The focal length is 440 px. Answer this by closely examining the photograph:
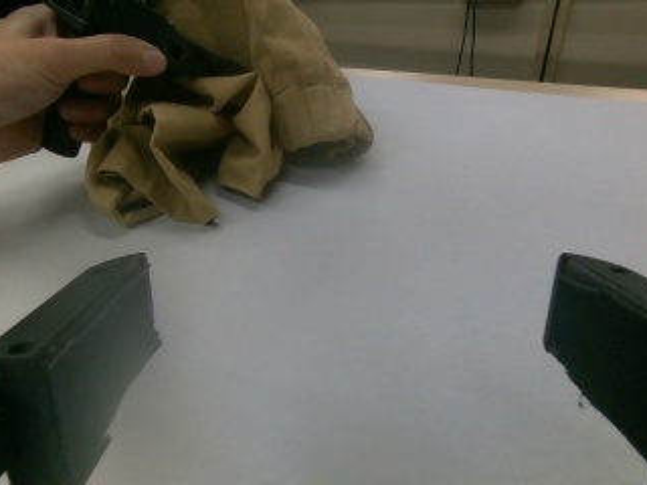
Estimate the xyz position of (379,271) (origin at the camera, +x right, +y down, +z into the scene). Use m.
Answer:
(0.027, 0.014, 0.214)

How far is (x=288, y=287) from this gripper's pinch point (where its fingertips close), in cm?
10.0

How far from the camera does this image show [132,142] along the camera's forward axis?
0.857 feet

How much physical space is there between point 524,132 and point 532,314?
19.3 centimetres

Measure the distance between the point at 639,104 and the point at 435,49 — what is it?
3.830 ft

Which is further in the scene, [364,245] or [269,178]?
[269,178]

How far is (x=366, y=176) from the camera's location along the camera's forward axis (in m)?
0.292

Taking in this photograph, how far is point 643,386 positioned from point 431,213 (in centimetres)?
18.2

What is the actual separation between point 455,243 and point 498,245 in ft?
0.067

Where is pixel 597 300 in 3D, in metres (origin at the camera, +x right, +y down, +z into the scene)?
(0.050, 0.011, 0.082)

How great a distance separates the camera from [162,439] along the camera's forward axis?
15.0 centimetres

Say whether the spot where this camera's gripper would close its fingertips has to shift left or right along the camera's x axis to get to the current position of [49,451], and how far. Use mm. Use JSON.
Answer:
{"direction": "left", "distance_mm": 43}

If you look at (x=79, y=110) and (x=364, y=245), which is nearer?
(x=364, y=245)

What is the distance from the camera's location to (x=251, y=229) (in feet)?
0.824

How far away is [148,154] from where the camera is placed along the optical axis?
0.860 feet

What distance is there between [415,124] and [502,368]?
24.0 centimetres

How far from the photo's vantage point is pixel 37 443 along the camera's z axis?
59 millimetres

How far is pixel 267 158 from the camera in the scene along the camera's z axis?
10.52 inches

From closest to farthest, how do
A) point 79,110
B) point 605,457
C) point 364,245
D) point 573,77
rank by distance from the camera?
point 605,457 < point 364,245 < point 79,110 < point 573,77

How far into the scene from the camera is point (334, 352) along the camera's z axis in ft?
0.578

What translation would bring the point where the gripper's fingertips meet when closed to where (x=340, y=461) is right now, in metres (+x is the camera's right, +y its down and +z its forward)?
(0.001, 0.062, 0.028)

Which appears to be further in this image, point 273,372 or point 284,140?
point 284,140

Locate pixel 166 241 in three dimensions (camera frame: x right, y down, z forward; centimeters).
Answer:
(-8.9, -0.1, 24.7)

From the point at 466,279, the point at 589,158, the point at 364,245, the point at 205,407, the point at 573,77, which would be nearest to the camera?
the point at 205,407

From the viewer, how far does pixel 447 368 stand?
0.167m

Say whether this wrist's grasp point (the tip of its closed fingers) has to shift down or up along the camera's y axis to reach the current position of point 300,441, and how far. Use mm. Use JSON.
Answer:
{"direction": "down", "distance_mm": 59}

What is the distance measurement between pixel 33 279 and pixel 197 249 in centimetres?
8.7
